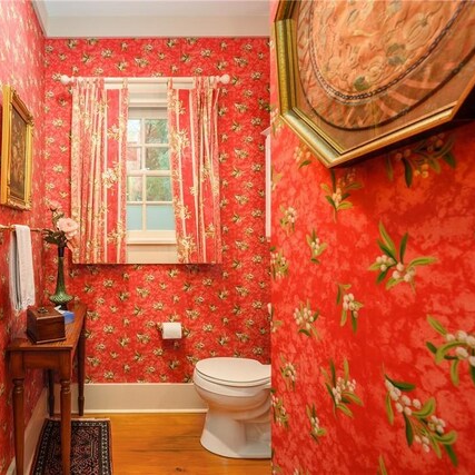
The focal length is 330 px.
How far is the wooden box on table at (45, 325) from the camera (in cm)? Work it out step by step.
Edge pixels: (25, 325), (65, 325)
Physical size ≈ 19.1 cm
Size in pixels = 65 - 25 = 40 px
Depth = focal length · physical size / size in pixels = 330 · 19.1 / 40 = 157.6 cm
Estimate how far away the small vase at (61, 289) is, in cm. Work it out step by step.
Edge pixels: (65, 247), (56, 307)
Physical size ≈ 37.3 cm
Size in pixels = √((65 - 56)² + (307 - 247)²) = 61 px
Depth = focal length · physical size / size in pixels = 330 · 37.3 / 61 = 201.8 cm
